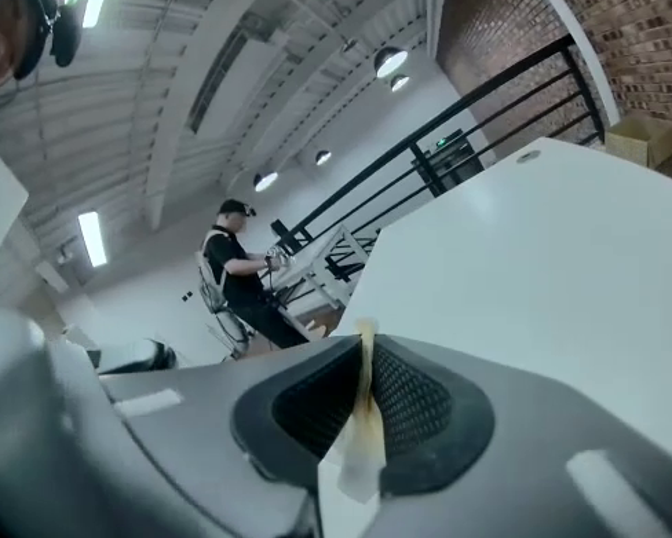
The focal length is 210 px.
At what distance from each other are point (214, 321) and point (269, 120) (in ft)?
11.792

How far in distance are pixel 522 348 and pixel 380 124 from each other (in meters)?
5.897

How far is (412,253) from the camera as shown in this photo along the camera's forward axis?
1.361ft

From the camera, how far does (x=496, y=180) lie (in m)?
0.354

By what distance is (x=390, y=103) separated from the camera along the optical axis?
4.111 m

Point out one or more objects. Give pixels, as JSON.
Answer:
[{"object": "black railing", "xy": [485, 116]}, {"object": "person", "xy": [236, 269]}, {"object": "tissue", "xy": [354, 445]}]

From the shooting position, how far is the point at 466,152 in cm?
429.2

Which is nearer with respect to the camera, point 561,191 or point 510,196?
point 561,191

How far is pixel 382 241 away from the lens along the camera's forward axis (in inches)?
23.48

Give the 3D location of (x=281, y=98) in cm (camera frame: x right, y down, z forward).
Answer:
(-92.7, -251.5, 251.4)

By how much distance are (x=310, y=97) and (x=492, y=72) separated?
3.234m

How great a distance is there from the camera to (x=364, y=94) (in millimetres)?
4149

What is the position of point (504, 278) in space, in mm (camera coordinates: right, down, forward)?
(198, 18, 199)

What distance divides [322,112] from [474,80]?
3.189 metres

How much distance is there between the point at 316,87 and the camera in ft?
9.871

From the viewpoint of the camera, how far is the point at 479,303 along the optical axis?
0.208m

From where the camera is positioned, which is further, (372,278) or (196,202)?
(196,202)

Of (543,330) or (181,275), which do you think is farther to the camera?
(181,275)
